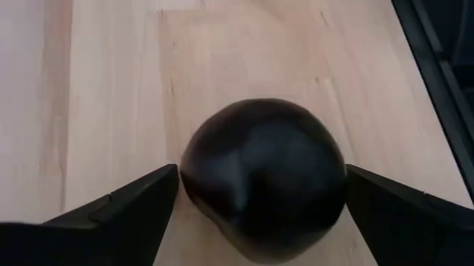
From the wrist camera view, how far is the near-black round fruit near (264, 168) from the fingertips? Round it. I'd put it at 0.03 meters.
